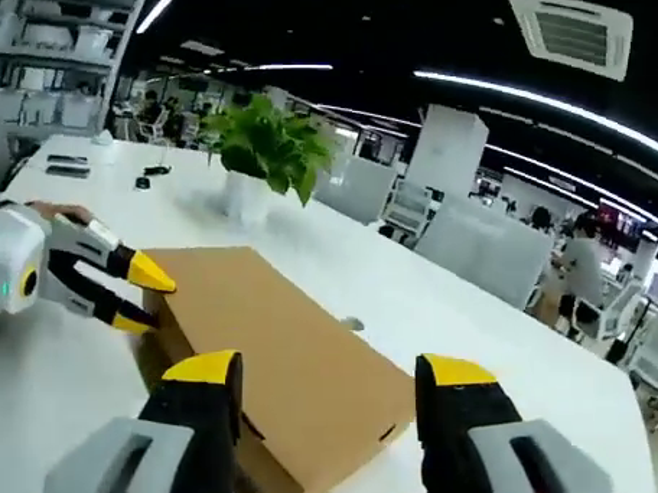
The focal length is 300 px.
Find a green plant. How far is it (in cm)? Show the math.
Pixel: (267, 143)
Opposite edges: (251, 176), (282, 110)
Span in pixels = sqrt((282 - 251)^2 + (176 - 110)^2) = 73 px
True span ≈ 18.1 cm
Depth = focal length * true span / span in pixels = 300 * 18.1 / 73 = 74.4 cm
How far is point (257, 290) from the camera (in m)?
0.31
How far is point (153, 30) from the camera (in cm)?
364.2
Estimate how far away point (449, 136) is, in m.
4.95
